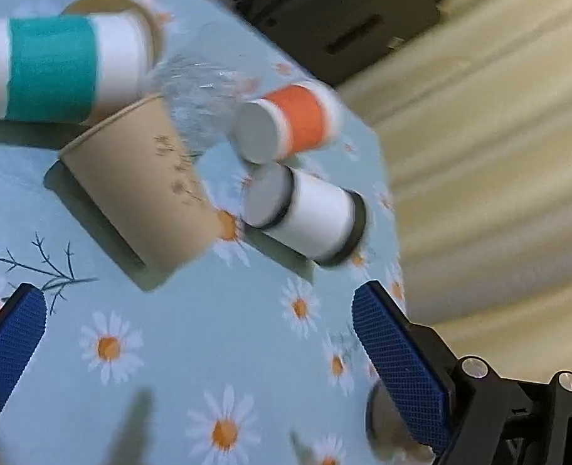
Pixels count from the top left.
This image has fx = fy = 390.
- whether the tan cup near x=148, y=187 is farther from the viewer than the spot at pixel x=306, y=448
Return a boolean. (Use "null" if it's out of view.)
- false
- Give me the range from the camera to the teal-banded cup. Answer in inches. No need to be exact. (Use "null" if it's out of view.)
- 6 in
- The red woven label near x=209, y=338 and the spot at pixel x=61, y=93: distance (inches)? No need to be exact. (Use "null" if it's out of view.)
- null
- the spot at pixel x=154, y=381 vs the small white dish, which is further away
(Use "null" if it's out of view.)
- null
